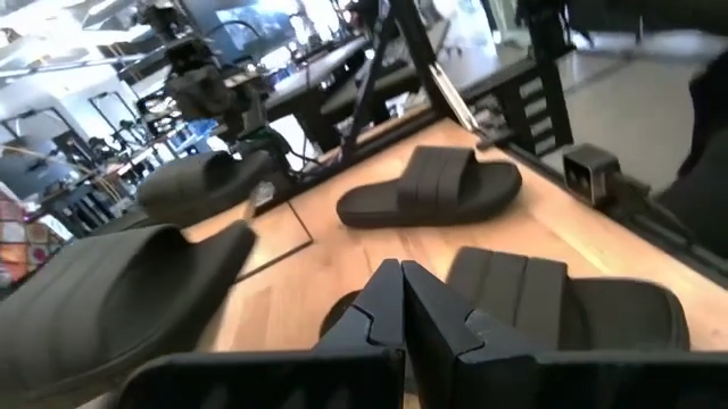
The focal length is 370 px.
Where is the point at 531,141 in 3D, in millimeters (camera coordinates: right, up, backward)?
(343, 140, -765)

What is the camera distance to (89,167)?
433.2 cm

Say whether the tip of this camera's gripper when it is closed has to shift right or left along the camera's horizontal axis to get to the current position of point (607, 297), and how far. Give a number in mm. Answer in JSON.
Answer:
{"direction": "right", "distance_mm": 146}

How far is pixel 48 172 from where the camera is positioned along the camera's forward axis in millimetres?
3987

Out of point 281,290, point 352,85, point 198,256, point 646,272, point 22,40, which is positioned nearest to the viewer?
point 198,256

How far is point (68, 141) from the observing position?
436.4 centimetres

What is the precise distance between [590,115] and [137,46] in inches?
202.05

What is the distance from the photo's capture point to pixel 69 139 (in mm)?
4369

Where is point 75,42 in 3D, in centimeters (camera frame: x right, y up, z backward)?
(-349.9, 199.4, -437.6)

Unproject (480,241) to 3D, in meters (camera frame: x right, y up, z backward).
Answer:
(0.118, -0.034, -0.384)

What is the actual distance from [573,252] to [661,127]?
201.5 centimetres

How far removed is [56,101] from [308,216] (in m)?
5.31

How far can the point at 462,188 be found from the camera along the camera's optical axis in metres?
0.42

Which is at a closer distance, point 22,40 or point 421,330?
point 421,330

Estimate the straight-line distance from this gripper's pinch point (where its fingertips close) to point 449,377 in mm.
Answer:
46

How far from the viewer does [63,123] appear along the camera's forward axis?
434.7 centimetres

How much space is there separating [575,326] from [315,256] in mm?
349

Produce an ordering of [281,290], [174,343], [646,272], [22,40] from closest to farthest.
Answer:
[174,343], [646,272], [281,290], [22,40]

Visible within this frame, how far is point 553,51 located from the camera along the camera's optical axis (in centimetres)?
71.1

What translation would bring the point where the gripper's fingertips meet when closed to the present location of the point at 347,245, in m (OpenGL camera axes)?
(-0.036, -0.032, -0.388)

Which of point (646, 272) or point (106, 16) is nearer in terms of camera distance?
point (646, 272)

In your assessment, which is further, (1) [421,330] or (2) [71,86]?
(2) [71,86]

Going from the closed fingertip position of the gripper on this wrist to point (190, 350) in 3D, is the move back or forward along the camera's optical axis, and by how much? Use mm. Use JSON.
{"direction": "forward", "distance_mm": 85}

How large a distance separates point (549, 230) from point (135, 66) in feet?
18.56

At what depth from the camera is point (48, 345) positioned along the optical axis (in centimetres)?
18.6

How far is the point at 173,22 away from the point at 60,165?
4.06 meters

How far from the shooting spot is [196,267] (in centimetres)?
22.4
